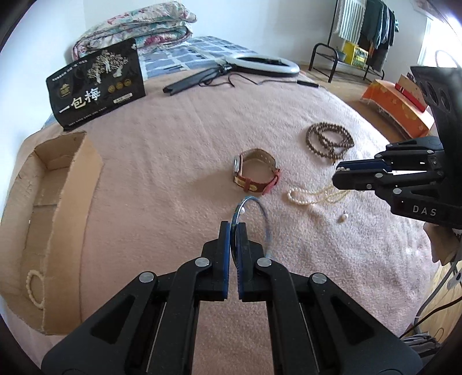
How wide do my fingers need to spread to hold the red-strapped watch? 0.052 metres
need distance the black snack bag at (x=103, y=81) to the brown bead mala at (x=318, y=128) 0.454 metres
Looking at this photo, what's the depth of the black snack bag? 0.264 metres
which is deeper the brown bead mala or the red-strapped watch the brown bead mala
